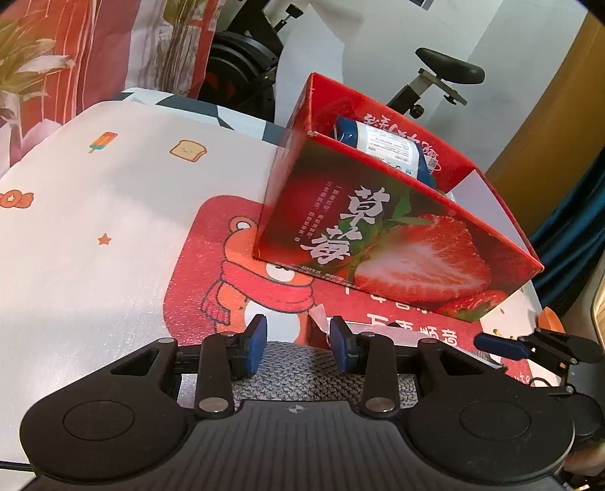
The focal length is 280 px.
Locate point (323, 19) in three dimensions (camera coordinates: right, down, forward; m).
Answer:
(0.104, -0.921, 0.816)

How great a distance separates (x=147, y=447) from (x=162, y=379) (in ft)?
0.088

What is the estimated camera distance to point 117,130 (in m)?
0.294

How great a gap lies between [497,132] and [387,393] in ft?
3.114

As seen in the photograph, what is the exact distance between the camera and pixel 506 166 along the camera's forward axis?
608 millimetres

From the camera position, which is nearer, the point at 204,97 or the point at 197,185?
the point at 197,185

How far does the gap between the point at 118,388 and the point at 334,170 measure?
0.560 ft

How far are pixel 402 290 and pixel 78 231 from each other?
0.314 m

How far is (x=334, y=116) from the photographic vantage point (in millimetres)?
357

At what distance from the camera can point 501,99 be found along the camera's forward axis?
644 mm

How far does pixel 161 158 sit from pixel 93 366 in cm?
24.3

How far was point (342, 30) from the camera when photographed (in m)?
0.842

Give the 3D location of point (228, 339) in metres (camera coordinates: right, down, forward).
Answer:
(-0.027, 0.033, 0.106)

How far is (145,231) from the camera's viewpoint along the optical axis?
224mm

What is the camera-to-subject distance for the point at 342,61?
3.067ft

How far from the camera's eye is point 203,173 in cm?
30.2

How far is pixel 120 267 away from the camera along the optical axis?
193mm

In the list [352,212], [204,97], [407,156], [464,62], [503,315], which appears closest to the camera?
[352,212]

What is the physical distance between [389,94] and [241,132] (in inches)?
36.49

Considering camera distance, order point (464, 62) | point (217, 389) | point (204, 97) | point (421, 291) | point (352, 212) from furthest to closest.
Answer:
1. point (204, 97)
2. point (464, 62)
3. point (421, 291)
4. point (352, 212)
5. point (217, 389)

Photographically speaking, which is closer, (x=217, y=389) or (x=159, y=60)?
(x=217, y=389)

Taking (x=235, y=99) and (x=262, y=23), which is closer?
(x=262, y=23)

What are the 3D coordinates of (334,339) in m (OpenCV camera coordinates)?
(0.018, 0.041, 0.131)
